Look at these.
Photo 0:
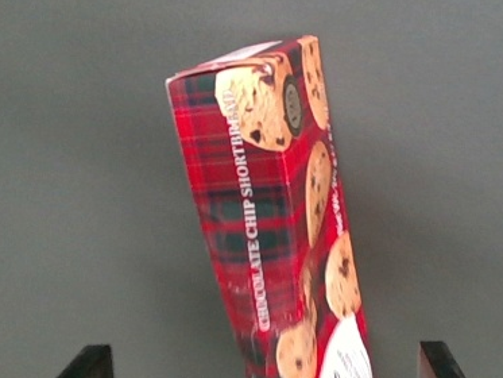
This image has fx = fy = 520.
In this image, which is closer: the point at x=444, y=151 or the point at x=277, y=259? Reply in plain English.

Between the point at x=444, y=151 and the point at x=277, y=259, the one closer to the camera is the point at x=277, y=259.

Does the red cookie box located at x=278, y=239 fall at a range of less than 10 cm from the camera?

No

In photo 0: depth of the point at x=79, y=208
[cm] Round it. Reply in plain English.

The distance from the camera to the point at x=79, y=208 is 35 cm.

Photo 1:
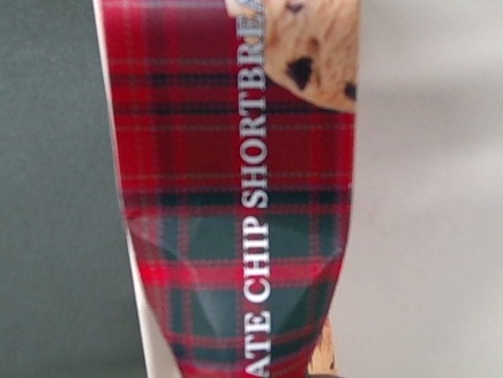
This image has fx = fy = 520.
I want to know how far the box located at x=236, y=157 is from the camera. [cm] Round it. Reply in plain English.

From the viewpoint of this photo, the box located at x=236, y=157 is 8 cm away.

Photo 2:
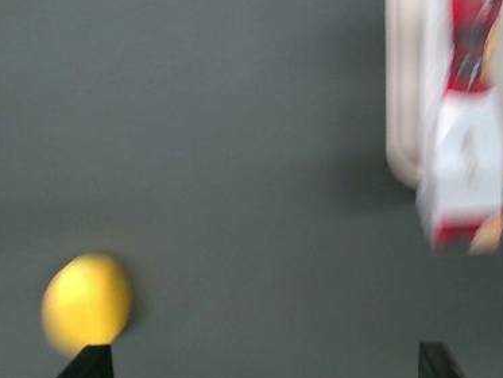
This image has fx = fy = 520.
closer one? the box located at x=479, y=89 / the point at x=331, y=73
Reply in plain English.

Of the point at x=331, y=73 and the box located at x=479, y=89, the one nearer the lens is the box located at x=479, y=89.

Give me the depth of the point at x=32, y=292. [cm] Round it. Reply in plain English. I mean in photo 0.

The camera sees the point at x=32, y=292 at a depth of 37 cm.

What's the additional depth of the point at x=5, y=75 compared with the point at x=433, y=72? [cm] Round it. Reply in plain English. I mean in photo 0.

The offset in depth of the point at x=5, y=75 relative to the point at x=433, y=72 is 6 cm.

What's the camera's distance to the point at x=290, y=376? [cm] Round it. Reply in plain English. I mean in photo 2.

The distance from the camera to the point at x=290, y=376 is 44 cm.

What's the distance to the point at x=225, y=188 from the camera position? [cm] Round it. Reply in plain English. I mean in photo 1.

In camera coordinates, the point at x=225, y=188 has a depth of 8 cm.

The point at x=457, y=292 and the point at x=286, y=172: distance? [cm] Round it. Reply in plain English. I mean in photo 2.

Straight-line distance, the point at x=457, y=292 to the point at x=286, y=172: 17 cm.

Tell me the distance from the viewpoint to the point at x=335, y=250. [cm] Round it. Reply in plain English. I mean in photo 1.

The range from the camera to the point at x=335, y=250 is 8 cm.

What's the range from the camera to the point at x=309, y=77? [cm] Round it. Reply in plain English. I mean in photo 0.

Relative to the camera, the point at x=309, y=77 sits at a depth of 25 cm.

